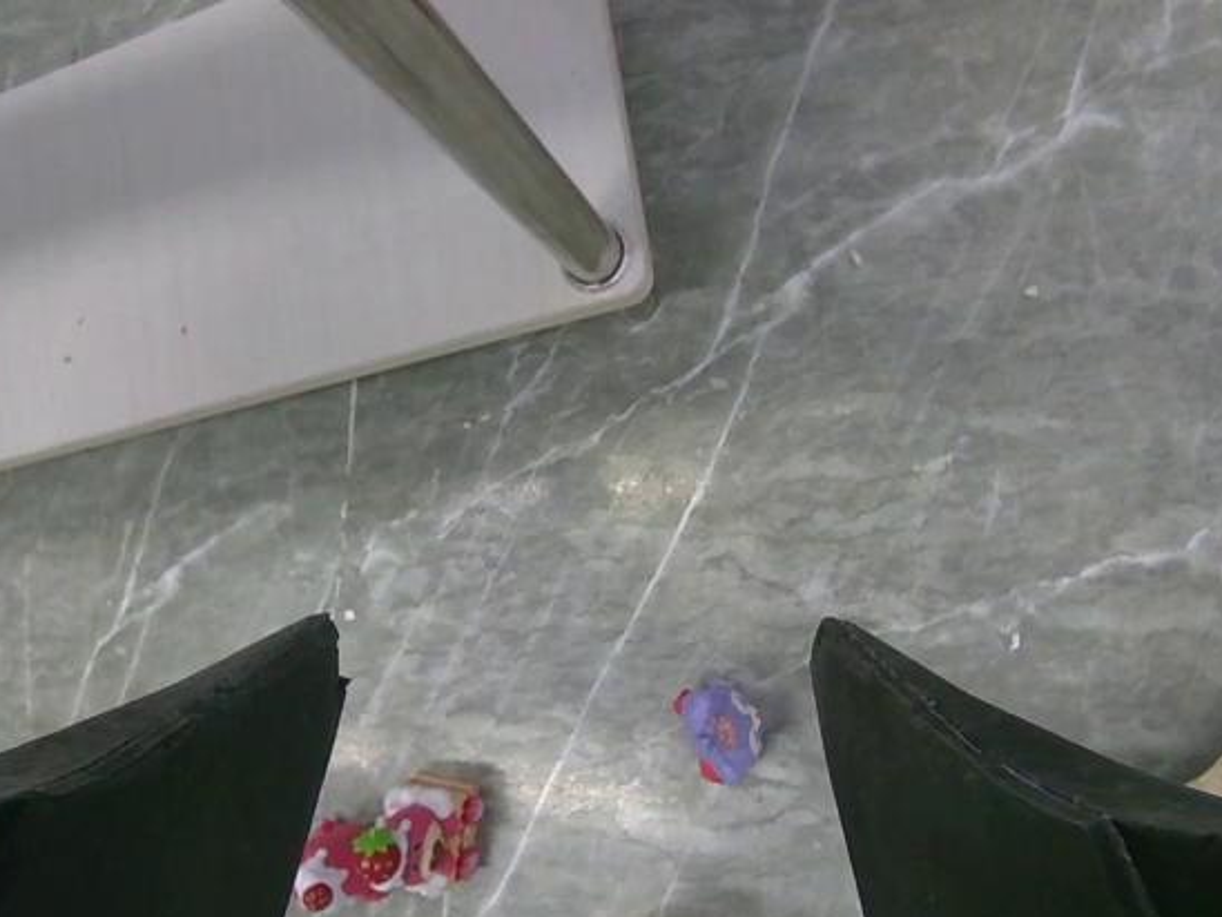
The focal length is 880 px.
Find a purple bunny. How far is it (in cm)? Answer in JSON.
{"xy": [725, 724], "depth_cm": 35.7}
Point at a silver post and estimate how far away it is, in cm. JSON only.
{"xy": [398, 43], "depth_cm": 20.2}
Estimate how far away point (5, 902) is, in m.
0.069
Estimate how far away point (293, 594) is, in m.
0.484
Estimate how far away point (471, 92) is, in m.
0.230
